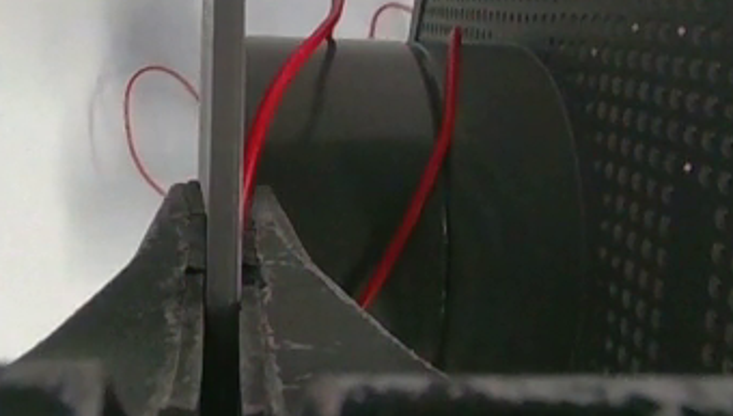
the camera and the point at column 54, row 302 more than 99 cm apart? No.
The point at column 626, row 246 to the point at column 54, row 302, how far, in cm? 32.2 cm.
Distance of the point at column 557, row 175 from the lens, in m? 0.158 m.
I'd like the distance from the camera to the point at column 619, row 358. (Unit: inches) 5.7 in.
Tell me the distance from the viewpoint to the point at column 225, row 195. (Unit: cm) 10.9 cm.
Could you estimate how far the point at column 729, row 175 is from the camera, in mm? 122 mm.
